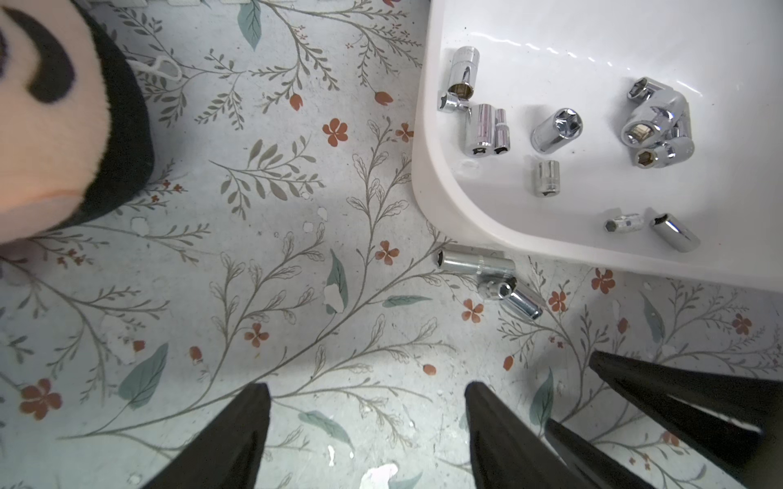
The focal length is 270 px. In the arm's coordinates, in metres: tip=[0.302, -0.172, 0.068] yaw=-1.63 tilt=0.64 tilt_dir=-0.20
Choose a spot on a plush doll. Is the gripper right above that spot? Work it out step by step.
Plush doll: at (77, 157)
Going straight down, the gripper lands at: (362, 354)
Gap right in the image: about -0.108 m
Gap up in the image: about 0.079 m
Image right, in the arm's axes = (cos(yaw), sin(yaw)) = (cos(-1.63), sin(-1.63)) = (-0.059, -0.998)
Image up, in the arm's axes = (-sin(yaw), cos(yaw)) = (0.998, -0.059)
Move = gap right * image right + gap up * image up = -0.108 * (-0.059, -0.998) + 0.079 * (0.998, -0.059) = (0.085, 0.103) m
Target = tip + move = (0.302, -0.172) + (0.085, 0.103) = (0.387, -0.069) m
Length of the move = sqrt(0.085^2 + 0.103^2) = 0.134 m
Lined up (within 0.02 m)? 0.134 >= 0.02, so no
